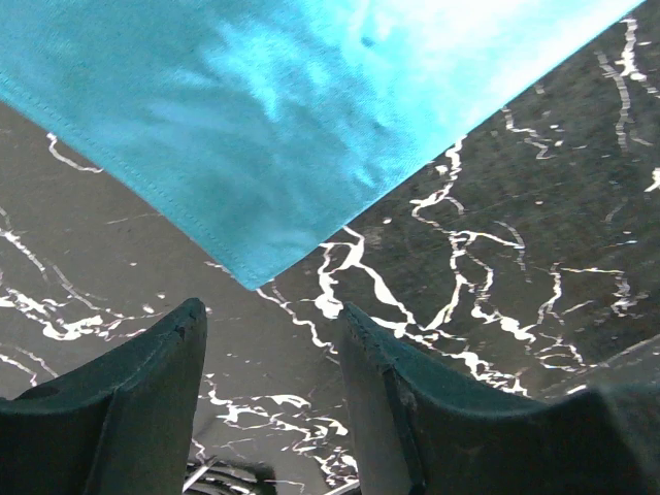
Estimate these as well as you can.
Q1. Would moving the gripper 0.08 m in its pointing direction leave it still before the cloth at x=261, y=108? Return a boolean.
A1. false

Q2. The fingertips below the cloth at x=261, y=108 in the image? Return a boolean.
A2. true

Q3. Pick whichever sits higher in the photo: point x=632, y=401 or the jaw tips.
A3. the jaw tips

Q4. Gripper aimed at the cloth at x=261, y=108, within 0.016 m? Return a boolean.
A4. false

